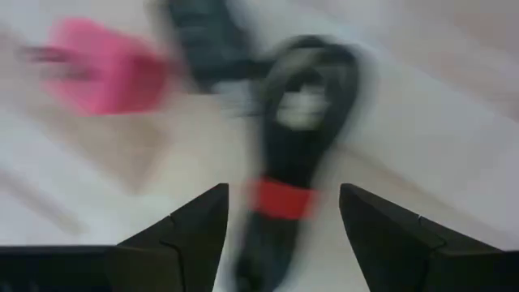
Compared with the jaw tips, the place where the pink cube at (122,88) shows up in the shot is higher.
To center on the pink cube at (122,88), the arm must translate left.
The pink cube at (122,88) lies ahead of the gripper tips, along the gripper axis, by 0.016 m.
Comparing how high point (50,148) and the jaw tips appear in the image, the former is higher.
